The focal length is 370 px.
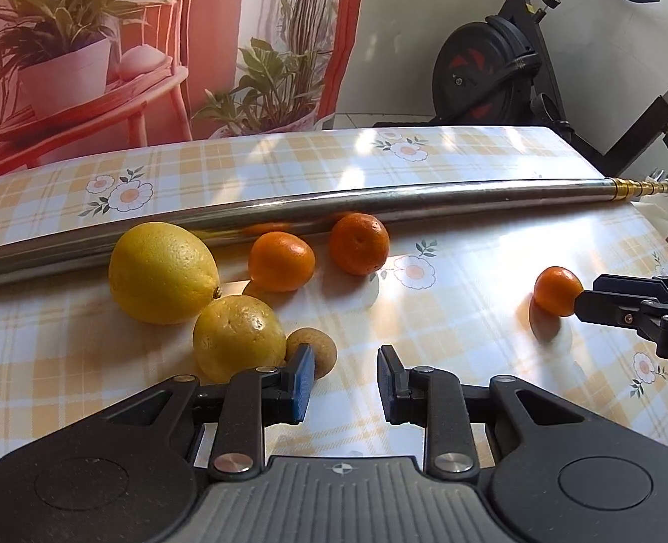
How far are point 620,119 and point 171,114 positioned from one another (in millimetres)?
1247

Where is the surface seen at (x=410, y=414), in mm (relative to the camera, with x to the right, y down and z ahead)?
(22, 42, 103)

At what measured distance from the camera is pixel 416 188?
27.2 centimetres

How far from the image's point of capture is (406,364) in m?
0.210

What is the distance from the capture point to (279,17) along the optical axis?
2.011ft

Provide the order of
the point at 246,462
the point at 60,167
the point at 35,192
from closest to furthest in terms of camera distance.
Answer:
the point at 246,462
the point at 35,192
the point at 60,167

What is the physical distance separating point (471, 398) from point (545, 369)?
16.7 centimetres

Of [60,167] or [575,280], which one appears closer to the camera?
[575,280]

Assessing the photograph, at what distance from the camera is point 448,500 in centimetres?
5.0

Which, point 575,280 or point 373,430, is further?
point 575,280

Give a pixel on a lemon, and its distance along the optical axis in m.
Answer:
(238, 336), 0.161 m

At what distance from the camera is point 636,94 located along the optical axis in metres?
0.782

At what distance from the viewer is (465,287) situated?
254mm

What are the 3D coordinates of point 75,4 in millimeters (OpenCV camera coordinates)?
(-332, -335, 295)

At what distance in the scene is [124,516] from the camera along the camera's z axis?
0.043 metres

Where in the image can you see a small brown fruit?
[323,349]

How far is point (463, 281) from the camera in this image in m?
0.258

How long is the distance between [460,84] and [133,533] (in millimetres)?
1364

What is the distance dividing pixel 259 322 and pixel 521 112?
3.541 ft
